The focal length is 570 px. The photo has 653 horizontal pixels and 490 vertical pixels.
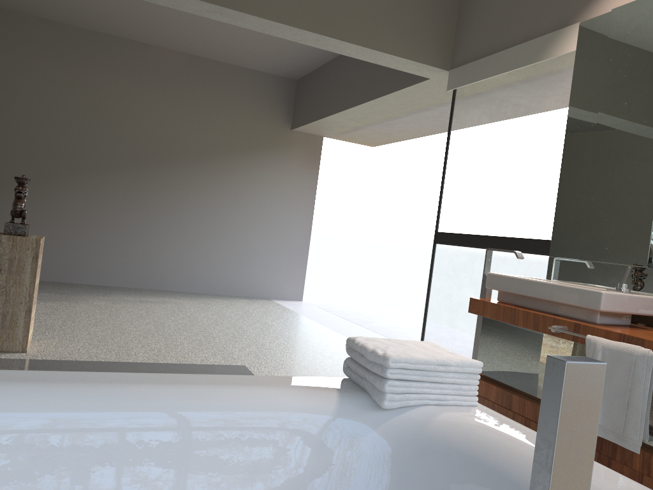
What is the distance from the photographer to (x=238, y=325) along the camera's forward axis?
17.5 ft

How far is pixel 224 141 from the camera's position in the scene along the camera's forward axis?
7.36 metres

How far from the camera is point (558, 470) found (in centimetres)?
30

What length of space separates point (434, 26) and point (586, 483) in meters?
4.37

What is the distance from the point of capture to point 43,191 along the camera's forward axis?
258 inches

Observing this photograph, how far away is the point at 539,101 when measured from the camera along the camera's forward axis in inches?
352

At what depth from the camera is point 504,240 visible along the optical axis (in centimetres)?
367

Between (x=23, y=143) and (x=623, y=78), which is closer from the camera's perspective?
(x=623, y=78)

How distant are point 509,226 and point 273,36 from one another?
128 inches

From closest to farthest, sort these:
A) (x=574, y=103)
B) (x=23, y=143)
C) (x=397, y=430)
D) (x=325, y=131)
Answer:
(x=397, y=430)
(x=574, y=103)
(x=23, y=143)
(x=325, y=131)

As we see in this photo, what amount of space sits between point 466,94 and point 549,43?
7.09 m

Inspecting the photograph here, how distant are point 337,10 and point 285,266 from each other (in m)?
4.35

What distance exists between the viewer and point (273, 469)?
1439 mm

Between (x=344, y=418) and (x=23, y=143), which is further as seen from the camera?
(x=23, y=143)

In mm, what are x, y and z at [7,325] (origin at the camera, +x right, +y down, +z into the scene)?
(-1907, 517, 3386)

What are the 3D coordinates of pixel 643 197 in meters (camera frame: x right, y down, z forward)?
(1.50, -0.20, 2.68)

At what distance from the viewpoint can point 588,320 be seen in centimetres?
248

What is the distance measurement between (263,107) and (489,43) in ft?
13.5

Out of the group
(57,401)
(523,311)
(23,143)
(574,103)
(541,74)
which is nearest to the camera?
(57,401)

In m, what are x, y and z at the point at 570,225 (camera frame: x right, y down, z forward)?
(1.33, -0.08, 3.08)

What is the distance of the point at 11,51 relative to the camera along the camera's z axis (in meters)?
6.36

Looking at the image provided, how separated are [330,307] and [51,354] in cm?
454

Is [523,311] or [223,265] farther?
[223,265]
